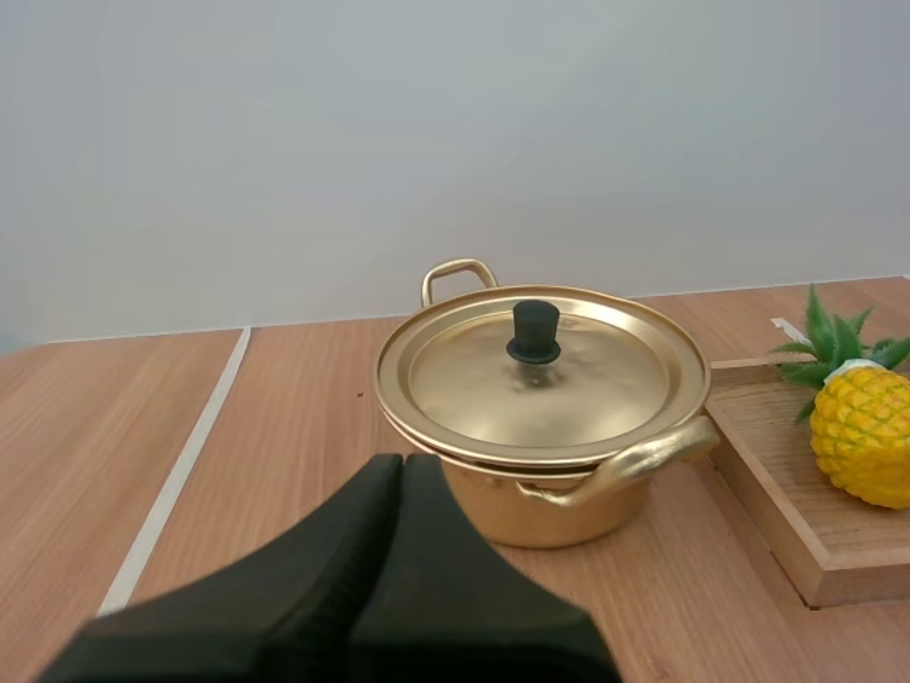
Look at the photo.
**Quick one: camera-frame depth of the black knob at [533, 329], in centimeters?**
~27.3 cm.

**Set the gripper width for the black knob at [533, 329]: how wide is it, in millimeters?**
~21 mm.

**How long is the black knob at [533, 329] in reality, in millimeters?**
~32 mm.

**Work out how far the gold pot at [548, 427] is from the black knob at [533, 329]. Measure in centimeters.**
~5.3 cm.

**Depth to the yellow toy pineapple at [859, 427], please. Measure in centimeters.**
~25.5 cm.

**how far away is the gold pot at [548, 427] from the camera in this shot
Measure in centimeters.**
~24.2 cm.

